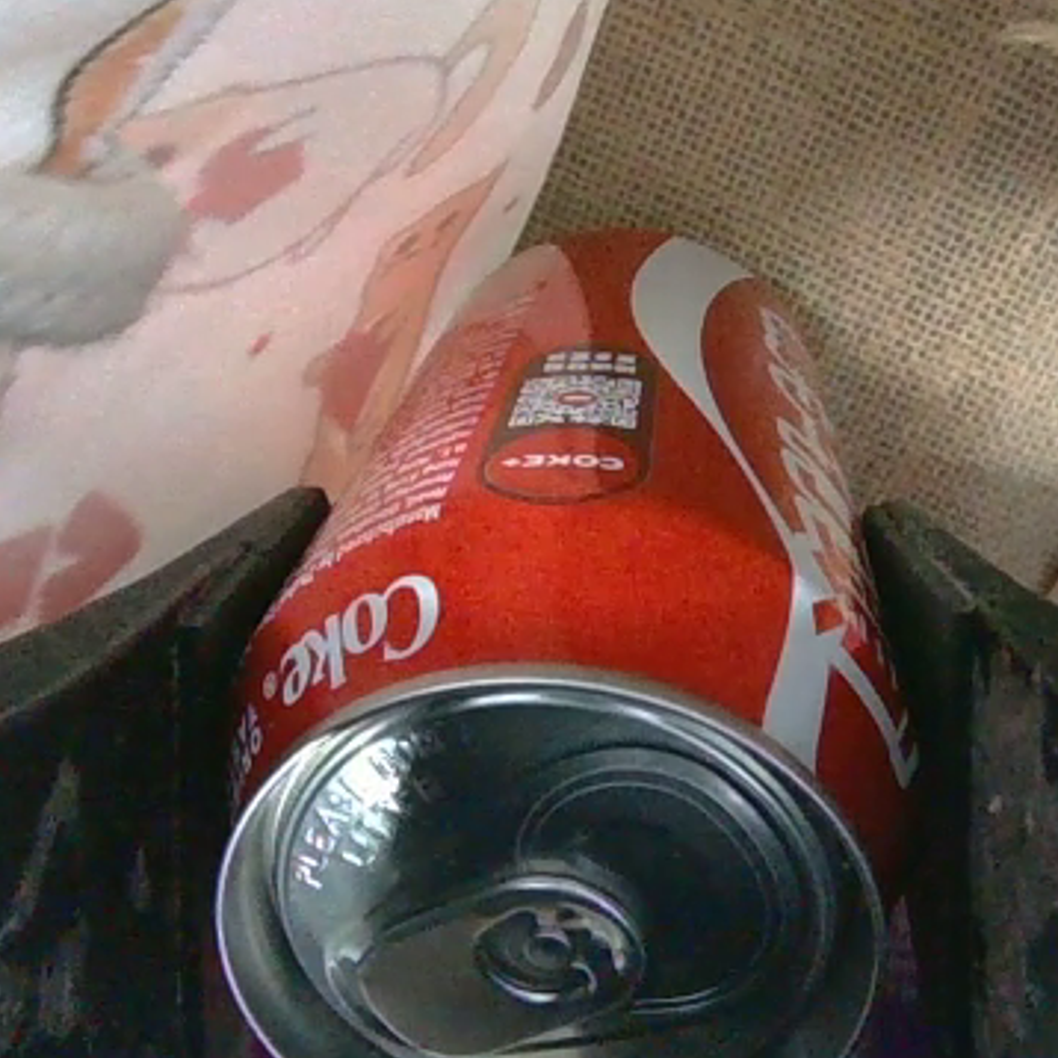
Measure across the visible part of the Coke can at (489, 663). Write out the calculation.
Actual span ≈ 5.9 cm
Edges: (243, 663), (888, 663)
Span in the image = 888 - 243 = 645 px
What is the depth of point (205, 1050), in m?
0.105
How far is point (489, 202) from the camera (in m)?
0.161
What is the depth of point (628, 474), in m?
0.111
